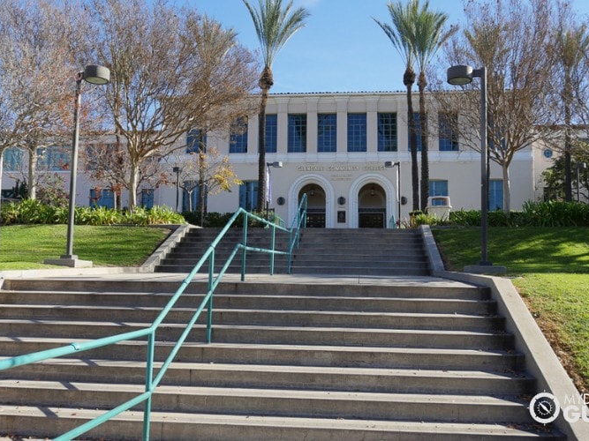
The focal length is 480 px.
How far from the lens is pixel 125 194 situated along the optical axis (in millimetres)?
33108

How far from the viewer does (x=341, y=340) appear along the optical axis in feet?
17.8

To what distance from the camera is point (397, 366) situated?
498cm

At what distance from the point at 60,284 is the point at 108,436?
3.44 metres

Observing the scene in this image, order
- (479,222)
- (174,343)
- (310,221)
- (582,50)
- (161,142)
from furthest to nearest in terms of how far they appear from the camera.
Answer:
(310,221) > (161,142) > (479,222) > (582,50) > (174,343)

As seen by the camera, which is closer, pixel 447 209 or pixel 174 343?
pixel 174 343

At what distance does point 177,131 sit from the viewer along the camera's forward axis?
18.3 m

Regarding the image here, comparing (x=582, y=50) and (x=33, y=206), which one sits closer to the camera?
(x=582, y=50)

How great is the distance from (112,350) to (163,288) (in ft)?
5.26

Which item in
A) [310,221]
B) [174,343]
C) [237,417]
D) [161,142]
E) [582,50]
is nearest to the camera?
[237,417]

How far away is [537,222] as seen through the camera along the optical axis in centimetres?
1443

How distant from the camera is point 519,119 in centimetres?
1521

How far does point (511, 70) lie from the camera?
14.9m

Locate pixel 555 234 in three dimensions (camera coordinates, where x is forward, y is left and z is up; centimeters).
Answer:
(1315, -724, -38)

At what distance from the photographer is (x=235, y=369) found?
4803mm

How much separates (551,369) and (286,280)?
13.4ft

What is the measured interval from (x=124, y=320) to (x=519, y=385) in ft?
14.8

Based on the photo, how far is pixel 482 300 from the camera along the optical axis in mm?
6182

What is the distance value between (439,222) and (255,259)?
6.76 metres

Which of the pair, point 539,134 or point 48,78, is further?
point 539,134

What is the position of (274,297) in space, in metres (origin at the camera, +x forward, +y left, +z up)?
(6.25, 0.26, -1.00)

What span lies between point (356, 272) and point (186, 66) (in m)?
10.1

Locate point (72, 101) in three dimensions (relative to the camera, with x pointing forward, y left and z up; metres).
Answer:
(14.98, 6.79, 3.64)
